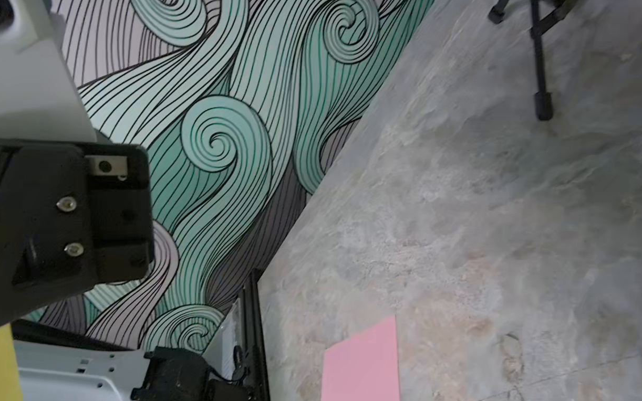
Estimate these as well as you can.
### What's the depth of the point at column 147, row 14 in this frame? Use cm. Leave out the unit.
58.6

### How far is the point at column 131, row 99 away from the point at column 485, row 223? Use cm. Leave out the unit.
58.4

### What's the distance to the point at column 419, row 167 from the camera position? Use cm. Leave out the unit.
42.6

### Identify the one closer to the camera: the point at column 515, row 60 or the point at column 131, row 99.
point at column 515, row 60

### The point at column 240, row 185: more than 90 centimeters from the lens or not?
No.

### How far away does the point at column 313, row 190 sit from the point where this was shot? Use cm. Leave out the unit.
74.5

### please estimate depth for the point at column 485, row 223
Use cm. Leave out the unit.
30.1

